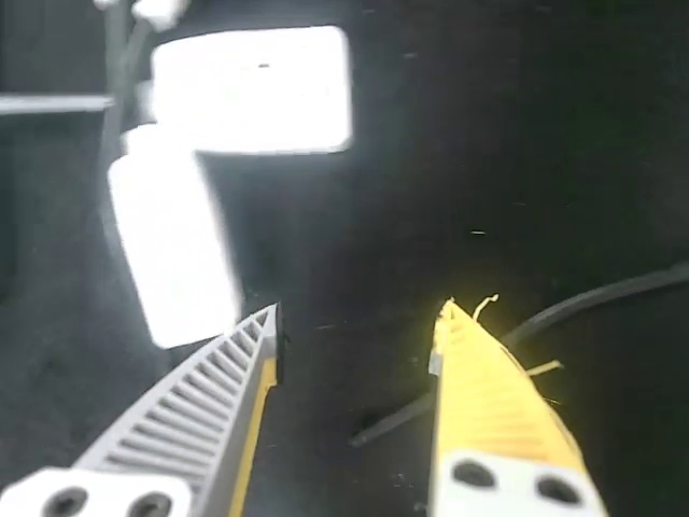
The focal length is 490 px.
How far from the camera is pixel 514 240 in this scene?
15.2cm

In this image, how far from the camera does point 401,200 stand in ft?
0.494

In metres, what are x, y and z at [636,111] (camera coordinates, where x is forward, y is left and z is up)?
(0.150, -0.093, 0.043)

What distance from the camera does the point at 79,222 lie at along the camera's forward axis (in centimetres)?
14.9

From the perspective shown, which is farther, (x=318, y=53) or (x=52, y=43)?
(x=52, y=43)

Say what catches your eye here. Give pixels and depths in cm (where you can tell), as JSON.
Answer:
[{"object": "longer white block", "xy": [171, 249], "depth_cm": 12.3}, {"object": "black cable", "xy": [603, 299]}, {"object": "squarish white block", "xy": [253, 89], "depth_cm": 12.6}]

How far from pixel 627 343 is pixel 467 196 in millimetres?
69

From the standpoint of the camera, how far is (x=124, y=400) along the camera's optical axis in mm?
154

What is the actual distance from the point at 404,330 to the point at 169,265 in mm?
73

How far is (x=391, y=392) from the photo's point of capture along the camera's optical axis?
6.11 inches

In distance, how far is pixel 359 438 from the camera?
156 millimetres

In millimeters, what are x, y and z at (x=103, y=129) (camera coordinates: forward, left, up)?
(147, 68, 36)

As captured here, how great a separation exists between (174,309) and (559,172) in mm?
119

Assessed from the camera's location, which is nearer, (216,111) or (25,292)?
(216,111)

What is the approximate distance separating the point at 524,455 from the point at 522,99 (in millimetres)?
109

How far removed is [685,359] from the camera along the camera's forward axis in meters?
0.155

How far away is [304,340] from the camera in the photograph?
0.503 ft
